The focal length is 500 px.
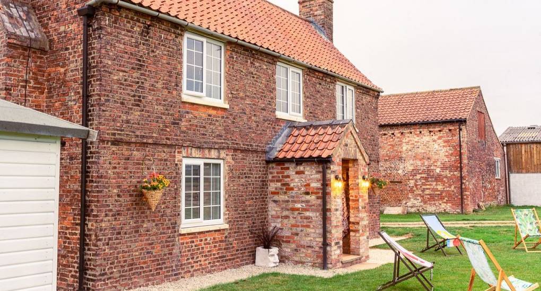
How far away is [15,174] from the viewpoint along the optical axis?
5496mm

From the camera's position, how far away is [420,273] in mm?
9172

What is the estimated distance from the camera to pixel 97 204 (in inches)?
344

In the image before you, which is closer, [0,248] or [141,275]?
[0,248]

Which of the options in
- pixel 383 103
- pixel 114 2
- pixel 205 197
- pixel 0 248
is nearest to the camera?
pixel 0 248

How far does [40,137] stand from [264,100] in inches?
301

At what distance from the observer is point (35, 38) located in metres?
9.67

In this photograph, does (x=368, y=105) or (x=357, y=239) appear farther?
(x=368, y=105)

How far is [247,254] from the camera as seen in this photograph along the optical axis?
39.7 ft

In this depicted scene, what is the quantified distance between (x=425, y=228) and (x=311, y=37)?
28.8 feet

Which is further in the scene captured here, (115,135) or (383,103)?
(383,103)

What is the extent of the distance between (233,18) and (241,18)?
0.51 meters

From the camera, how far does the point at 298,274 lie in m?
10.9

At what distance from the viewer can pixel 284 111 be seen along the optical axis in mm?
13867

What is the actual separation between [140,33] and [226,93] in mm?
2665

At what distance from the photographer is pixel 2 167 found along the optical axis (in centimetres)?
538

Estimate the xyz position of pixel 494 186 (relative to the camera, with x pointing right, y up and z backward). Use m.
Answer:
(13.96, -2.58, -31.42)

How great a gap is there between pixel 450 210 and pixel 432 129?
443 centimetres

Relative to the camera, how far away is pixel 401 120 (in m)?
28.1

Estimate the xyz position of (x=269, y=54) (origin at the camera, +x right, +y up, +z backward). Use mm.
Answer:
(-21, 2351, -12969)

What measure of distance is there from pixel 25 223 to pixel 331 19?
56.3 feet

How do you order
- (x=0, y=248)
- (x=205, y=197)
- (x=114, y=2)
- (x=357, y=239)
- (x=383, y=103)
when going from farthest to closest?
(x=383, y=103) → (x=357, y=239) → (x=205, y=197) → (x=114, y=2) → (x=0, y=248)

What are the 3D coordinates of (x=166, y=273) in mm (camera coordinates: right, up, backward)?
(-2041, -2516, -9906)
